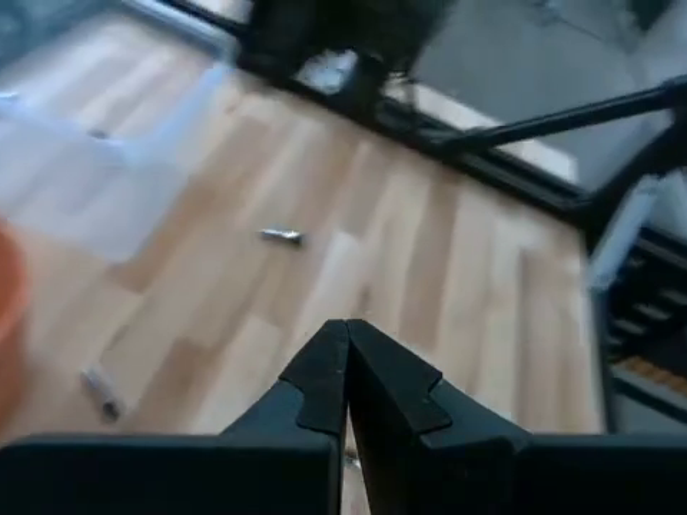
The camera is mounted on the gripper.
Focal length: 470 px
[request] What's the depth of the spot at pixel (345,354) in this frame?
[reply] Roughly 3.3 inches from the viewpoint.
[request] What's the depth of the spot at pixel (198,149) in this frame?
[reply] Roughly 20.1 inches from the viewpoint.
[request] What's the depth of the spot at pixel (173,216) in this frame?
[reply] Roughly 17.5 inches from the viewpoint.
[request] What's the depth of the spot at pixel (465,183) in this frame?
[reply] Roughly 25.7 inches from the viewpoint.
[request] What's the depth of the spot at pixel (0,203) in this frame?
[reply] Roughly 15.2 inches from the viewpoint.
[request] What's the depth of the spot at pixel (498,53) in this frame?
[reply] Roughly 128.1 inches from the viewpoint.
